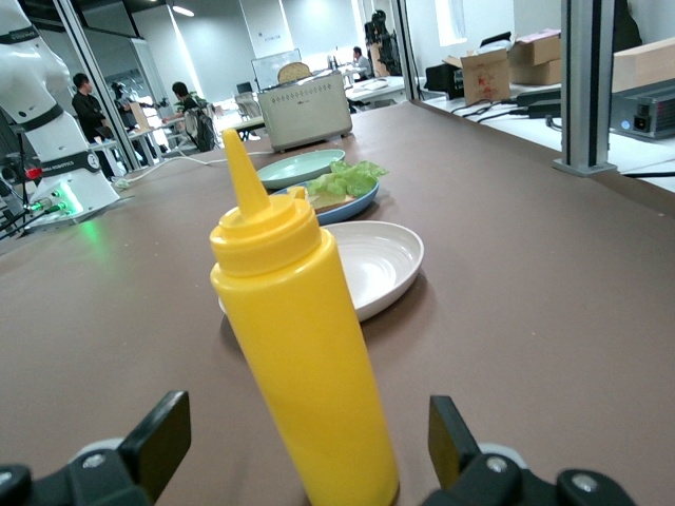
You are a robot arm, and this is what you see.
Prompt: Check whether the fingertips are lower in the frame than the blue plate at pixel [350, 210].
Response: Yes.

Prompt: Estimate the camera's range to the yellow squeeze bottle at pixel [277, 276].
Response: Somewhere near 13.3 centimeters.

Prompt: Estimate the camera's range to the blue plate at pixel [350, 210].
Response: Somewhere near 54.2 centimeters.

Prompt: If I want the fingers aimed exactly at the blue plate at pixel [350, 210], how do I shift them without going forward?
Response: 2.8 centimeters right and 7.4 centimeters up should do it.

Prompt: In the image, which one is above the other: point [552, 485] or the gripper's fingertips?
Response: The gripper's fingertips appear above point [552, 485] in the image.

